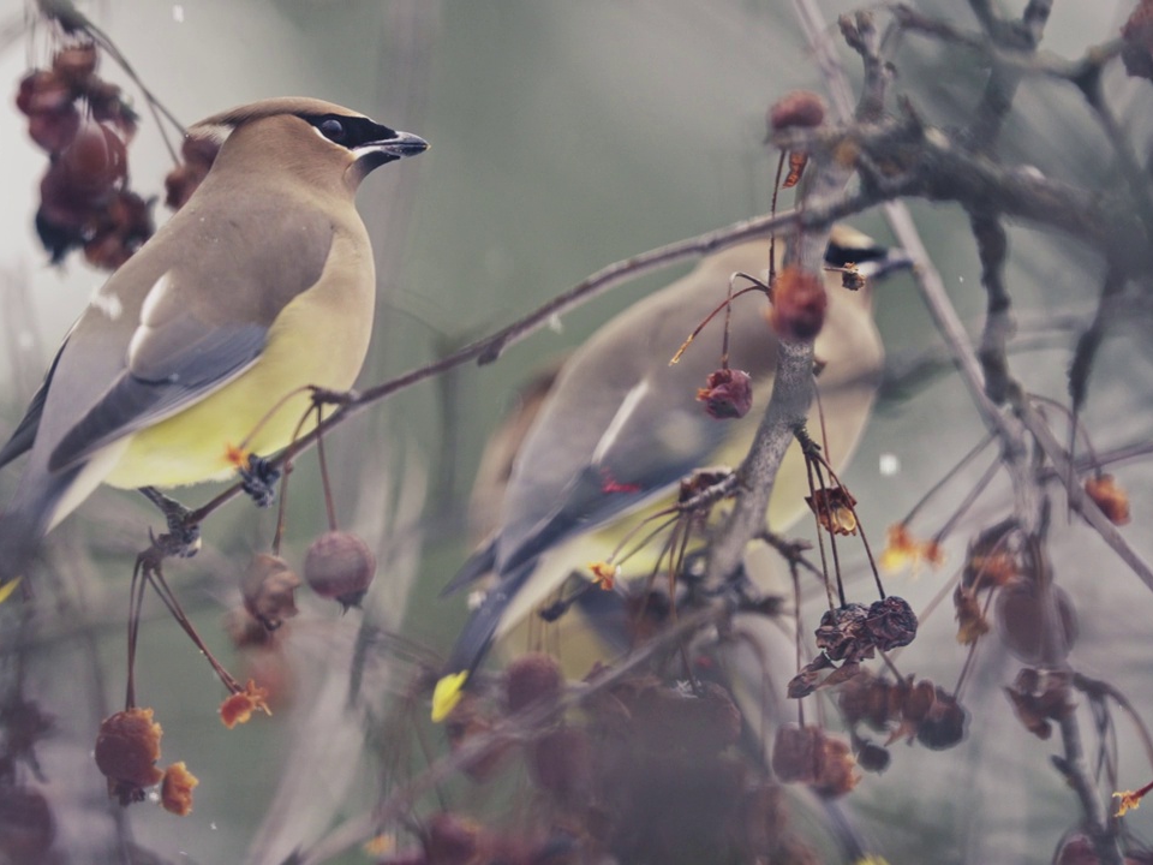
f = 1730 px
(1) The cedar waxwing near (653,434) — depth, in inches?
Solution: around 15.8 in
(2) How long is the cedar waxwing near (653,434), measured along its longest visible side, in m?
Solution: around 0.145 m
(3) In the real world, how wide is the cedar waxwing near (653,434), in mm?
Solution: around 62 mm
